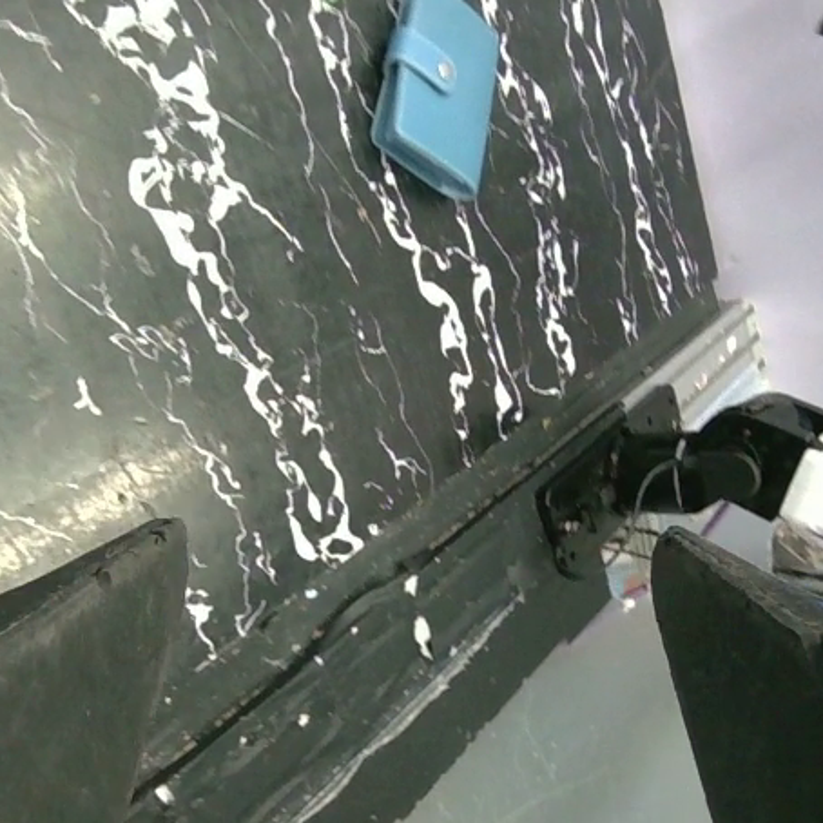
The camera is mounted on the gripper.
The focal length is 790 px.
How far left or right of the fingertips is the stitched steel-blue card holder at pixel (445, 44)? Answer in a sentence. The off-center distance of the stitched steel-blue card holder at pixel (445, 44) from the gripper centerline is 1.2 cm right.
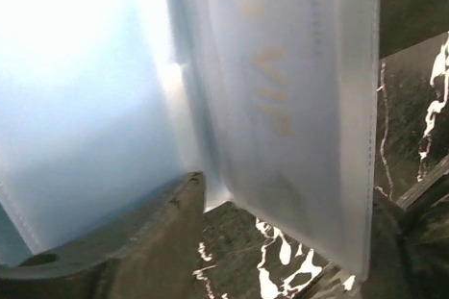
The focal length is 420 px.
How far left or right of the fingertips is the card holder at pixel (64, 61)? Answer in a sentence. The off-center distance of the card holder at pixel (64, 61) from the gripper centerline is 5.1 cm left.
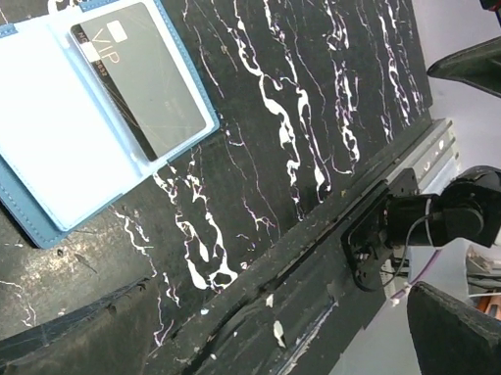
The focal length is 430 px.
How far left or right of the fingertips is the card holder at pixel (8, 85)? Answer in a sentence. The off-center distance of the card holder at pixel (8, 85) from the gripper centerline is 13.6 cm left.
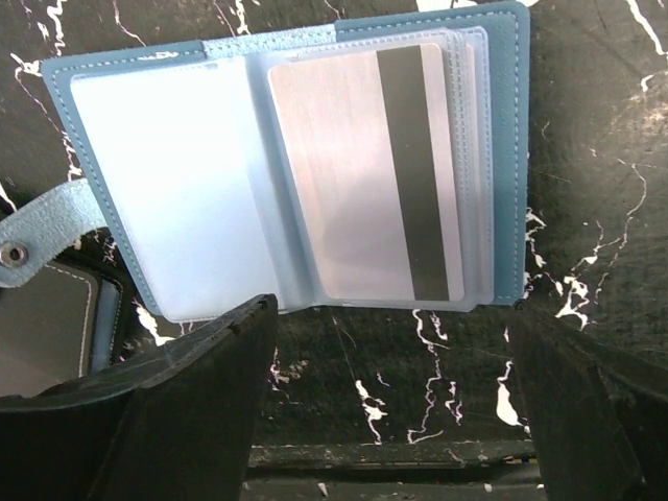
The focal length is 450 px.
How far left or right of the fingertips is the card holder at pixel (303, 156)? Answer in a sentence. The off-center distance of the card holder at pixel (303, 156) from the gripper centerline is 2.9 cm left.
